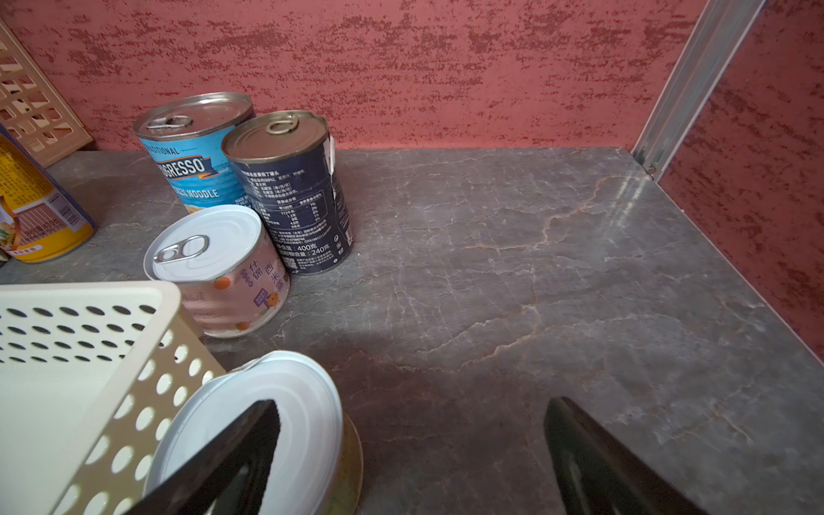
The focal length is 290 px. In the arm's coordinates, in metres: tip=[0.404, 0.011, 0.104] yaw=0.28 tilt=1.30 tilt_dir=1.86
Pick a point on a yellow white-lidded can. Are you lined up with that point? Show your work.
Yellow white-lidded can: at (316, 473)
Where the gripper would land if it went straight down: (417, 487)
Offset right in the picture ≈ -0.038 m
Offset up in the picture ≈ -0.008 m (measured in the arm's xy plane; from this camera angle, the point appears above the landing spot)
Picture right, in the arm's axes = (cos(yaw), sin(yaw)) = (cos(0.28), sin(0.28)) = (0.961, 0.276)
Picture up, in the arm's axes = (-sin(yaw), cos(yaw)) = (-0.276, 0.961)
Move = offset right × picture right + offset up × picture up = -0.038 × (0.961, 0.276) + (-0.008) × (-0.276, 0.961) = (-0.034, -0.018) m
Target = tip + move = (0.404, 0.011) + (-0.034, -0.018) = (0.370, -0.007) m
Distance to move = √((-0.034)² + (-0.018)²) = 0.038 m
Lined up (within 0.02 m)? 0.038 ≥ 0.02, so no
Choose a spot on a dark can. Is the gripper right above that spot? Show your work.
Dark can: at (279, 149)
Where the gripper would land if it went straight down: (417, 487)
Offset right in the picture ≈ -0.086 m
Offset up in the picture ≈ 0.150 m
Picture right, in the arm's axes = (cos(yaw), sin(yaw)) = (cos(0.28), sin(0.28)) = (0.961, 0.276)
Picture up, in the arm's axes = (-sin(yaw), cos(yaw)) = (-0.276, 0.961)
Move = offset right × picture right + offset up × picture up = -0.086 × (0.961, 0.276) + 0.150 × (-0.276, 0.961) = (-0.124, 0.120) m
Target = tip + move = (0.404, 0.011) + (-0.124, 0.120) = (0.280, 0.131) m
Distance to move = √((-0.124)² + 0.120²) = 0.173 m
Lined up (within 0.02 m)? 0.173 ≥ 0.02, so no
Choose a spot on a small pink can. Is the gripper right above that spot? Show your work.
Small pink can: at (213, 252)
Where the gripper would land if it went straight down: (417, 487)
Offset right in the picture ≈ -0.135 m
Offset up in the picture ≈ 0.107 m
Picture right, in the arm's axes = (cos(yaw), sin(yaw)) = (cos(0.28), sin(0.28)) = (0.961, 0.276)
Picture up, in the arm's axes = (-sin(yaw), cos(yaw)) = (-0.276, 0.961)
Move = offset right × picture right + offset up × picture up = -0.135 × (0.961, 0.276) + 0.107 × (-0.276, 0.961) = (-0.159, 0.066) m
Target = tip + move = (0.404, 0.011) + (-0.159, 0.066) = (0.245, 0.077) m
Distance to move = √((-0.159)² + 0.066²) = 0.172 m
Lined up (within 0.02 m)? 0.172 ≥ 0.02, so no
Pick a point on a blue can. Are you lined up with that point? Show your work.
Blue can: at (181, 131)
Where the gripper would land if it went straight down: (417, 487)
Offset right in the picture ≈ -0.167 m
Offset up in the picture ≈ 0.176 m
Picture right, in the arm's axes = (cos(yaw), sin(yaw)) = (cos(0.28), sin(0.28)) = (0.961, 0.276)
Picture up, in the arm's axes = (-sin(yaw), cos(yaw)) = (-0.276, 0.961)
Move = offset right × picture right + offset up × picture up = -0.167 × (0.961, 0.276) + 0.176 × (-0.276, 0.961) = (-0.209, 0.123) m
Target = tip + move = (0.404, 0.011) + (-0.209, 0.123) = (0.195, 0.134) m
Distance to move = √((-0.209)² + 0.123²) = 0.243 m
Lined up (within 0.02 m)? 0.243 ≥ 0.02, so no
